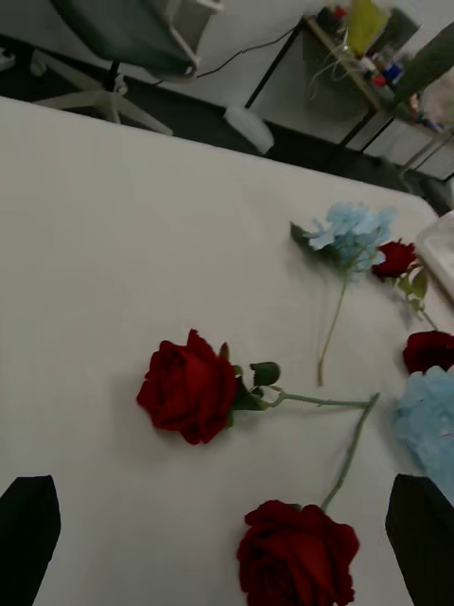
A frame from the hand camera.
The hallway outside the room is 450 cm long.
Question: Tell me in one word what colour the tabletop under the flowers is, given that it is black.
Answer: White

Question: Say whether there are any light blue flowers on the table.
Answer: Yes, there are light blue flowers.

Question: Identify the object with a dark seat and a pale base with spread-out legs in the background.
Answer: It is an office chair.

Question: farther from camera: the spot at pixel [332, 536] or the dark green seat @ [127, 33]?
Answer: I think the dark green seat @ [127, 33].

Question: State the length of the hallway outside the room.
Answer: The hallway outside the room is 450 cm long.

